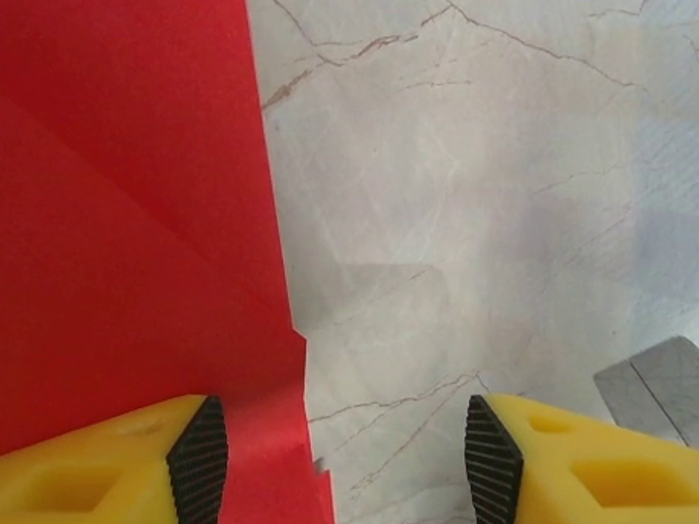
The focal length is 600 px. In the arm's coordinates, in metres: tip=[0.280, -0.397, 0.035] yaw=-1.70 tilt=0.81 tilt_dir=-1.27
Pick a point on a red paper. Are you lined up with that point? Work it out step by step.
Red paper: pixel (70, 261)
Where the gripper would land, going straight down: (282, 392)
Gap right in the picture: about -0.034 m
Gap up in the picture: about 0.029 m
Picture right, in the arm's axes = (cos(yaw), sin(yaw)) = (cos(-1.70), sin(-1.70)) = (-0.129, -0.992)
Picture up, in the arm's axes = (-sin(yaw), cos(yaw)) = (0.992, -0.129)
Move = gap right * picture right + gap up * picture up = -0.034 * (-0.129, -0.992) + 0.029 * (0.992, -0.129) = (0.033, 0.030) m
Target = tip + move = (0.280, -0.397) + (0.033, 0.030) = (0.313, -0.367) m
Distance to move = sqrt(0.033^2 + 0.030^2) = 0.045 m
Lined up (within 0.02 m)? 0.045 >= 0.02, so no
